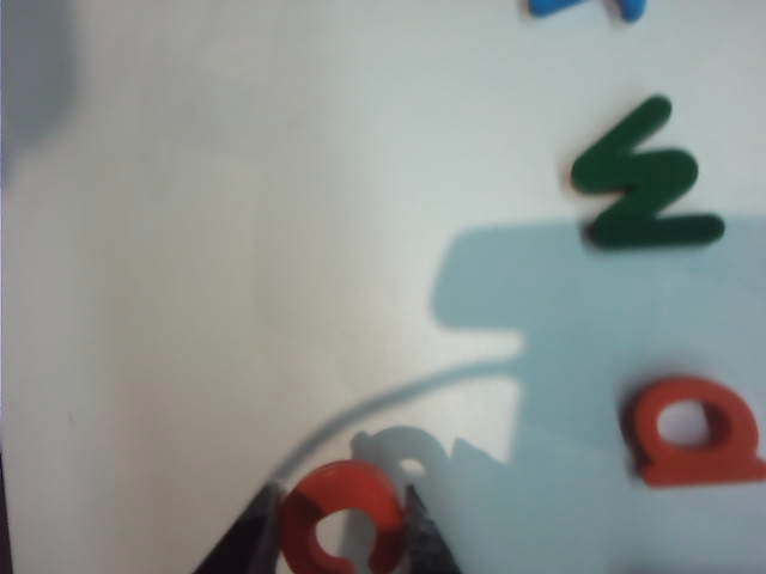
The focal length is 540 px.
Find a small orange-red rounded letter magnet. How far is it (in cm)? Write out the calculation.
Pixel: (727, 459)
Edge pixels: (694, 377), (702, 483)
Apparent size = √((702 - 694)² + (483 - 377)²) = 106 px
Physical size ≈ 2.1 cm
Depth = focal length × physical size / apparent size = 540 × 2.1 / 106 = 10.7 cm
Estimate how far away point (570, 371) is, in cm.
12.0
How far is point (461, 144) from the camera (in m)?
0.131
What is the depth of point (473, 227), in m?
0.129
